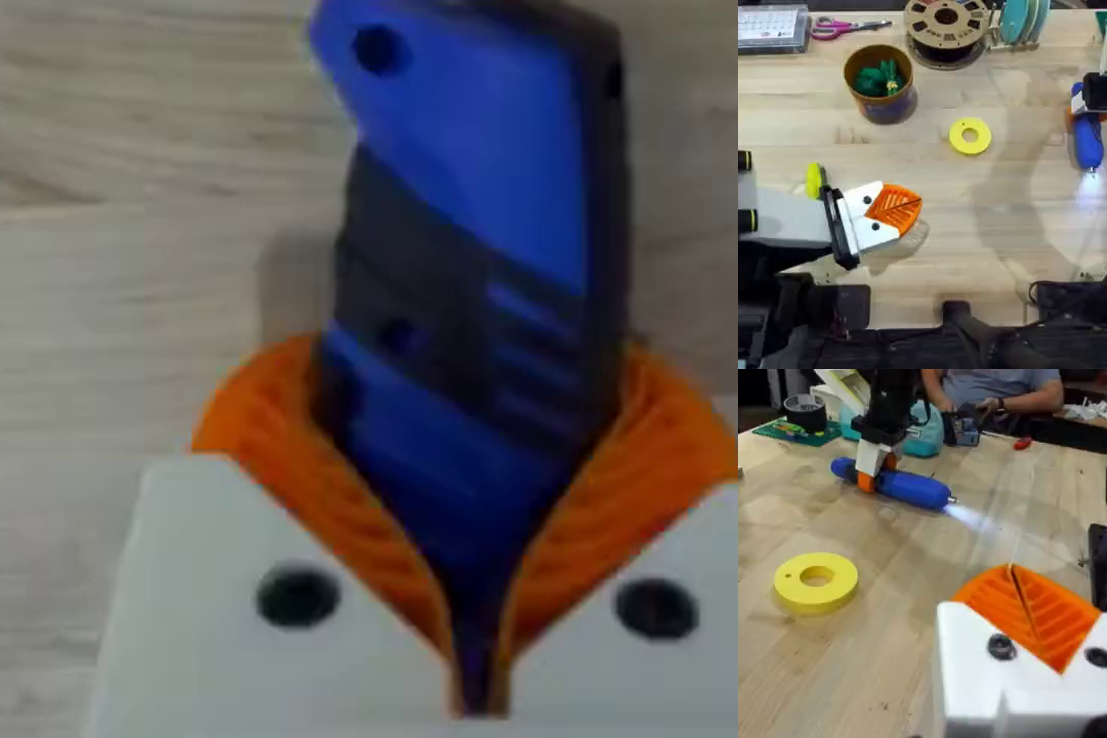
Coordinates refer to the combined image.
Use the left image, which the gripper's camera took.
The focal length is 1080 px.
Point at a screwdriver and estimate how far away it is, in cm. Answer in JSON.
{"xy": [473, 152], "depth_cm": 17.3}
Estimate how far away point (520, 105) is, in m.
0.171
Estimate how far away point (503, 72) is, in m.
0.170
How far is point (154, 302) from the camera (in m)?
0.203
